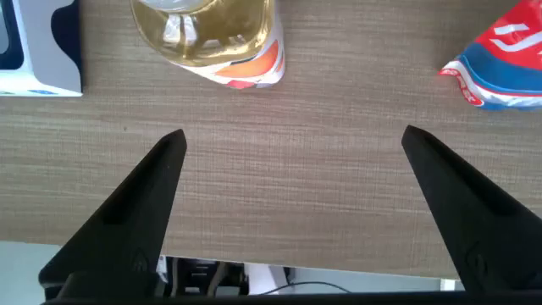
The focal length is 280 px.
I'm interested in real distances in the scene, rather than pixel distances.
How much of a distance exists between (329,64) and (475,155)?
0.14 metres

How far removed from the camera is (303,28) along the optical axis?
22.9cm

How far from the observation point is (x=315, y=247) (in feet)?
0.81

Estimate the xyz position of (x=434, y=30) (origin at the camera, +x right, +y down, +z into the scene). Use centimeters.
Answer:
(13.3, -9.7, 22.2)

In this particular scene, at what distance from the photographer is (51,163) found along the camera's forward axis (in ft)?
0.85

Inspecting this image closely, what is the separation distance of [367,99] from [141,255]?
0.21 m

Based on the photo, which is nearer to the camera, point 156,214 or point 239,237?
point 156,214

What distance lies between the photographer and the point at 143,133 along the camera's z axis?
9.70 inches

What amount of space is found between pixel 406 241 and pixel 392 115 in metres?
0.11

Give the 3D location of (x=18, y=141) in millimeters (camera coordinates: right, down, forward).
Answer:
(-243, -10, 262)

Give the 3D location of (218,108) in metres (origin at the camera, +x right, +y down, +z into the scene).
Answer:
(-0.046, -0.037, 0.239)

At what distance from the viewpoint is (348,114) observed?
23.3 cm

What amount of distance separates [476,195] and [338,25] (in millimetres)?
189

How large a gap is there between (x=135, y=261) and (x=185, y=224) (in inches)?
7.33

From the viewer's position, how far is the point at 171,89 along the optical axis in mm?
241

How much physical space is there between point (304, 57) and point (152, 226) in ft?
0.62

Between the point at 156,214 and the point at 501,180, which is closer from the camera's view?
the point at 156,214

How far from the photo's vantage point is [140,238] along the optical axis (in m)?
0.08

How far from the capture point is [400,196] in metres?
0.24

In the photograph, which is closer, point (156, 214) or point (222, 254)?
point (156, 214)

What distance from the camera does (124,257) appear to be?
67mm
